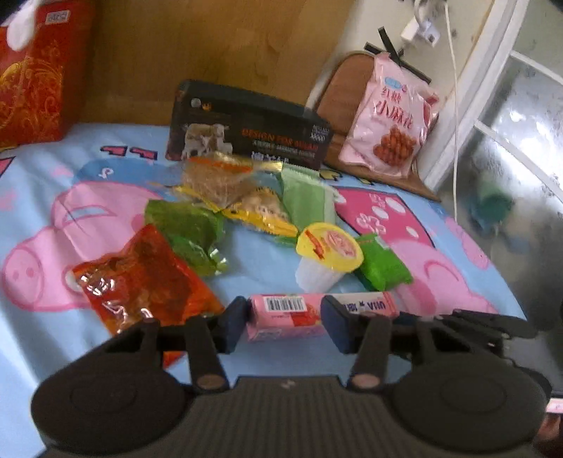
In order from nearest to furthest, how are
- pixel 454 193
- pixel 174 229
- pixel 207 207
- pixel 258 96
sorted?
pixel 174 229, pixel 207 207, pixel 258 96, pixel 454 193

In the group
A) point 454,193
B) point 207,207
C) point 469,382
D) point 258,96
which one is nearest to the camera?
point 469,382

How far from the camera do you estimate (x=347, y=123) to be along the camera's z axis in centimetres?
50.0

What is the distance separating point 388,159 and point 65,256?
531mm

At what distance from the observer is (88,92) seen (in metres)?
0.274

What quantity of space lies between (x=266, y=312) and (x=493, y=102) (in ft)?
2.585

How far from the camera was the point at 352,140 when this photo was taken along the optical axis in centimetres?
46.7

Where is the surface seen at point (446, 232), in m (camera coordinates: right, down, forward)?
(0.290, -0.016, 0.417)

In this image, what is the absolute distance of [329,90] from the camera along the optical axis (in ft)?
1.451

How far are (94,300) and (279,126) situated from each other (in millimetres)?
243

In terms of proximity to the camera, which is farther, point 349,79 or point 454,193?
point 454,193

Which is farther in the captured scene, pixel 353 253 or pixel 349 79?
pixel 349 79

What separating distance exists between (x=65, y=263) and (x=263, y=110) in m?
0.232

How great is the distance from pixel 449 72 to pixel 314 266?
0.694 metres

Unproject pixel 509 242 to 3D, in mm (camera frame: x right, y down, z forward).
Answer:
(570, 2, 495)

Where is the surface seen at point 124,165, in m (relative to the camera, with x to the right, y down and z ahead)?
(-0.176, -0.082, 0.234)

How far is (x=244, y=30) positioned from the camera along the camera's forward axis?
0.311 meters

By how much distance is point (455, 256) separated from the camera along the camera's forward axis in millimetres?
360

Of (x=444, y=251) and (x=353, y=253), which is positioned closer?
(x=353, y=253)

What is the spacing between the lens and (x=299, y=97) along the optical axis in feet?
1.470

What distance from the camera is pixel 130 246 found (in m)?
0.153

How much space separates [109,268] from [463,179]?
0.789 m

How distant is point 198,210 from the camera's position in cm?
20.8
